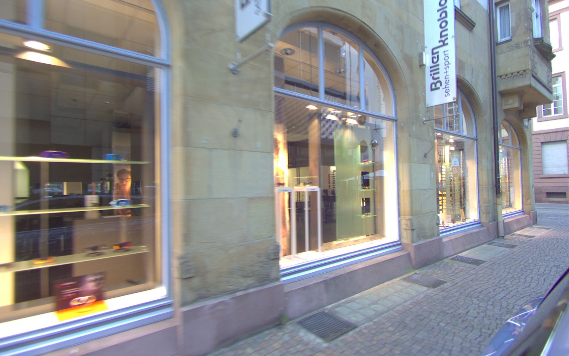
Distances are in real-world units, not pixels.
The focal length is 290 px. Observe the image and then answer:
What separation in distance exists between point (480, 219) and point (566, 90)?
19428 millimetres

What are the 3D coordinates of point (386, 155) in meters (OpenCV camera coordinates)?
(1.94, -0.34, 5.37)

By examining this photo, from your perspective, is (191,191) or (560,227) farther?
(560,227)

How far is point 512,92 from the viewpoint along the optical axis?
8250 millimetres

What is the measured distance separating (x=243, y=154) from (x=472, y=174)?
7248 millimetres

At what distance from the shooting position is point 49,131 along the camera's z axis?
10.1 m

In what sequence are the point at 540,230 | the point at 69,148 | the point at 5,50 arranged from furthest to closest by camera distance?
the point at 69,148 > the point at 540,230 > the point at 5,50

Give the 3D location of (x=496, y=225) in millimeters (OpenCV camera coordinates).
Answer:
(5447, 1241, 7415)

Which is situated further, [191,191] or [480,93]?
[480,93]

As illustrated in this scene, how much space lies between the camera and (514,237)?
7480mm

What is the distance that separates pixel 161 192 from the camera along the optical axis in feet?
8.72

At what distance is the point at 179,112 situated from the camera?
2.60 m

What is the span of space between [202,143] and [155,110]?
2.02 feet

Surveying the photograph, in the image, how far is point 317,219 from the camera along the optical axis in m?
12.5

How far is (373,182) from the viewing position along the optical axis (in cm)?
532

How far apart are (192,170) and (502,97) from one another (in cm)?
921

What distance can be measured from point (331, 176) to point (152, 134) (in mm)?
10973

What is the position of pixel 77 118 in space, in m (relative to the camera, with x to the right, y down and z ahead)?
(-5.77, -1.54, 8.34)

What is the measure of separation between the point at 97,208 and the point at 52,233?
8707mm

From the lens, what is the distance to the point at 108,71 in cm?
261

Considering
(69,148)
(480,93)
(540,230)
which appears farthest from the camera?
(69,148)

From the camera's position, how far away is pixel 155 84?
284 centimetres
